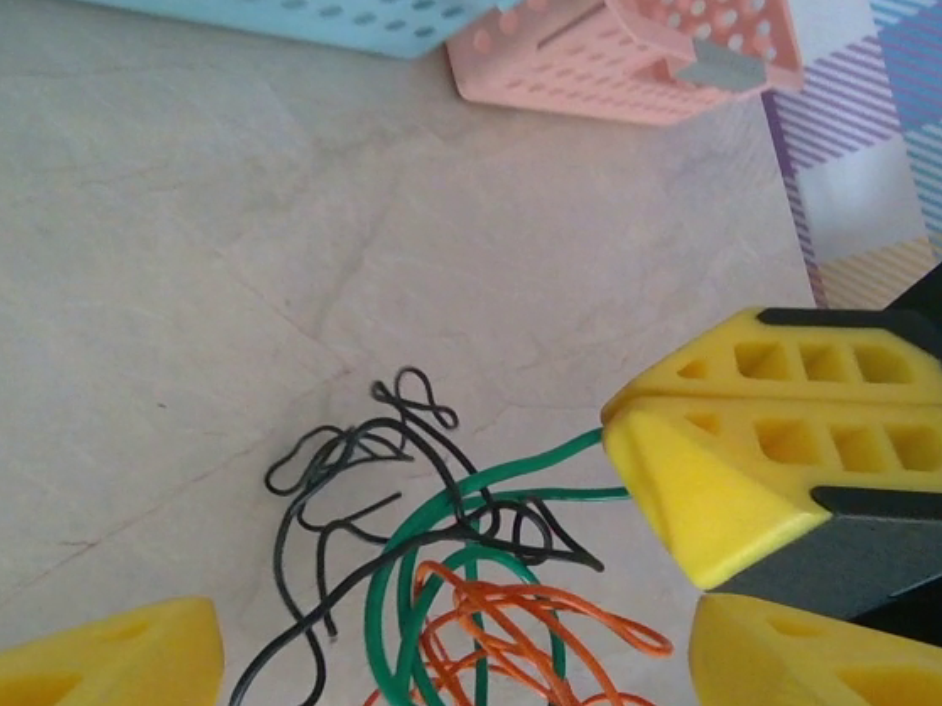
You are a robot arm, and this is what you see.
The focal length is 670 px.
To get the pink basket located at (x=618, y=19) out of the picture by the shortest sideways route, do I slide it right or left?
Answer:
right
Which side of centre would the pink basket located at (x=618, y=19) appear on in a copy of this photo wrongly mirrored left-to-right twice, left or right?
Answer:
right
